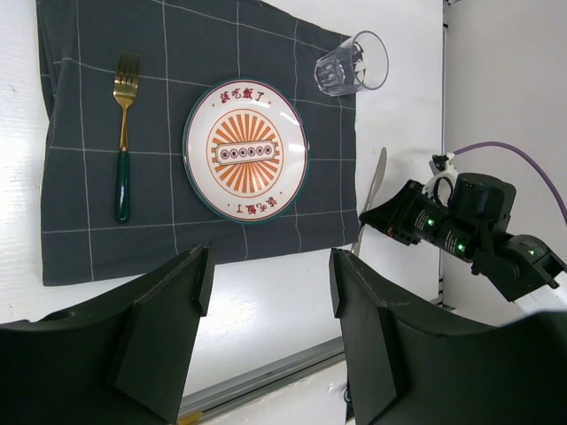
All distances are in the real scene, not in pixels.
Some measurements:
d(the spot at 472,30, the spot at 415,266): 55 cm.
d(the spot at 43,269, the spot at 449,273): 85 cm.
d(the spot at 235,274, the spot at 68,254): 21 cm.
depth reading for the spot at 449,273: 87 cm.
greater camera distance (the spot at 43,269, the spot at 404,116): The spot at 404,116.
the spot at 472,30 depth estimate: 78 cm.
